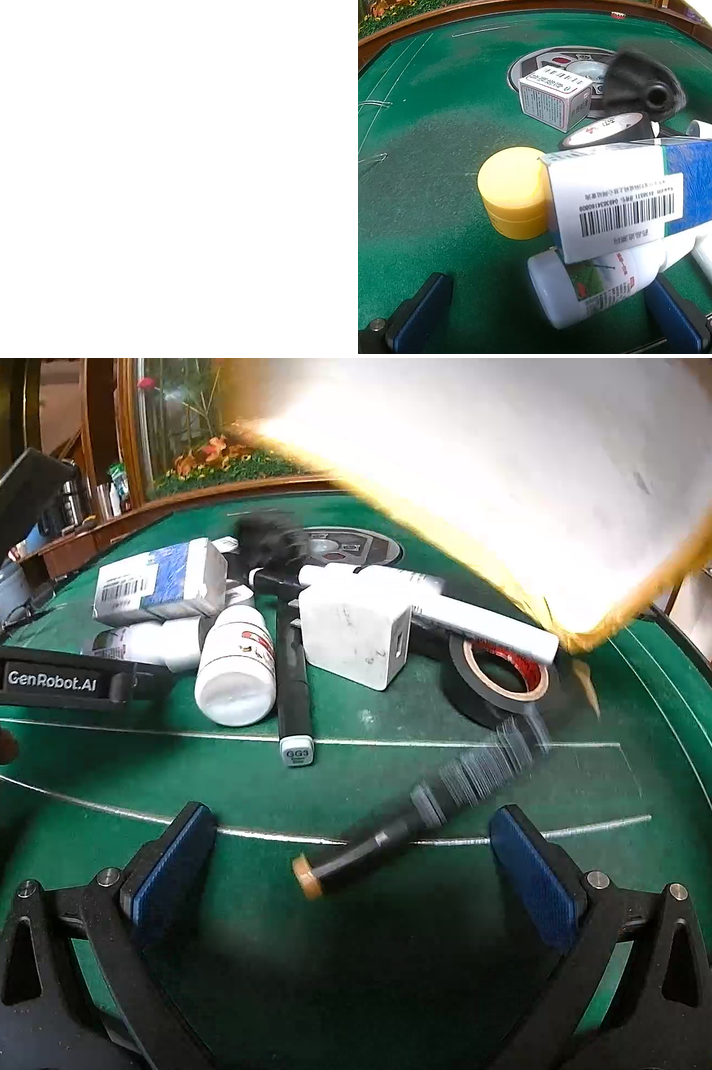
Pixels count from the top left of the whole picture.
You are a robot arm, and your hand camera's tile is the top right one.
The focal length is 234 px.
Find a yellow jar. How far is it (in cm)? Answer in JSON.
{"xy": [512, 191], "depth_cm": 10.6}
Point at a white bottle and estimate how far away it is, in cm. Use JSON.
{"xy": [588, 290], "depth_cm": 8.1}
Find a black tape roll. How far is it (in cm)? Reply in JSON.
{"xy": [607, 130], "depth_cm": 12.1}
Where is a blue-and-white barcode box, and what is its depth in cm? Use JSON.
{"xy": [630, 195], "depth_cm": 7.3}
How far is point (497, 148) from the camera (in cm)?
16.9
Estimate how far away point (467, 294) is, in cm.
11.1
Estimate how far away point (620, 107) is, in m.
0.179
